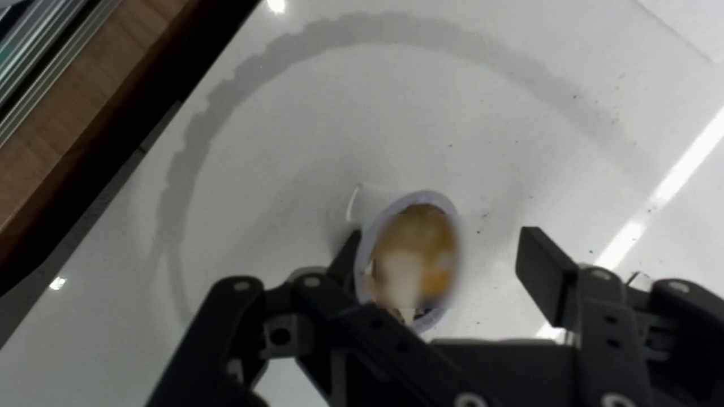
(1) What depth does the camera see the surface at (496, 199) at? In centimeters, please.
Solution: Maybe 18.4 centimeters.
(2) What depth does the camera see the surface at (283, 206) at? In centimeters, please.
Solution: Maybe 18.8 centimeters.
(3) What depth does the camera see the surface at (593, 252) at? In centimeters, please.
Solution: Maybe 18.4 centimeters.
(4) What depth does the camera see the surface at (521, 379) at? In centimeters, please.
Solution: Maybe 8.5 centimeters.
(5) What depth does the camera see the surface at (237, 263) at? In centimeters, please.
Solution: Maybe 18.9 centimeters.
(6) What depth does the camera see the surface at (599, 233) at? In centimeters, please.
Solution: Maybe 18.3 centimeters.
